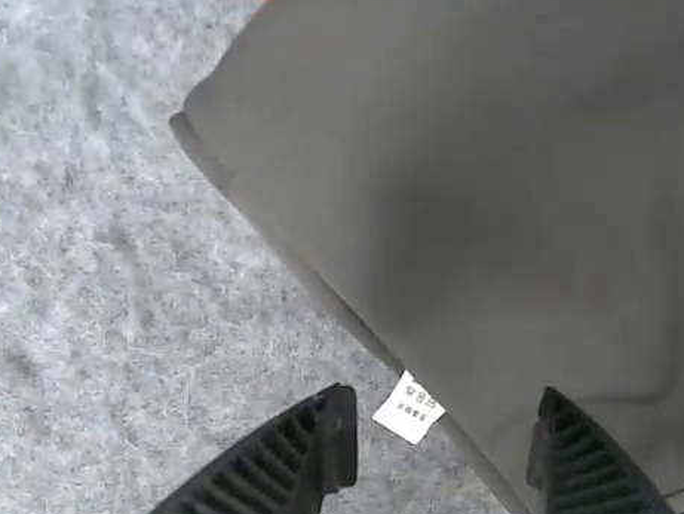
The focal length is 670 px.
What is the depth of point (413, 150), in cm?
14.3
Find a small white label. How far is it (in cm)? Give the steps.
Location: (411, 409)
Opposite edges: (394, 433), (425, 391)
Size in pixels = √((425 − 394)² + (433 − 391)²) = 52 px
Actual size ≈ 1.2 cm
Depth = focal length × actual size ÷ size in pixels = 670 × 1.2 ÷ 52 = 15.5 cm
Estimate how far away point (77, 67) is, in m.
0.187
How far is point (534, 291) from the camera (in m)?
0.152
